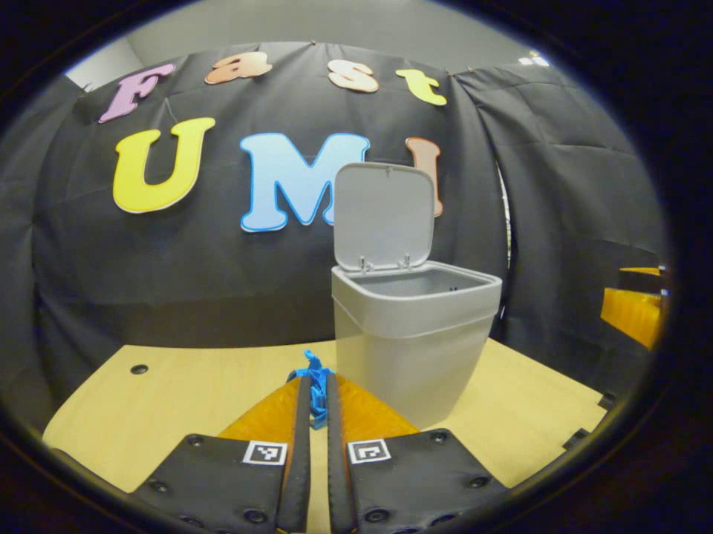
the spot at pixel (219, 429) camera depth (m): 0.28
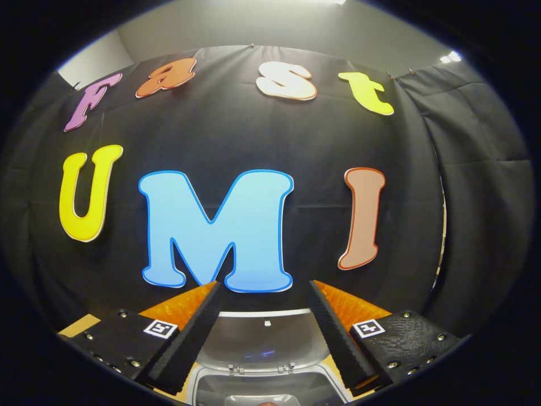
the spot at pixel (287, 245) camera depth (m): 0.37
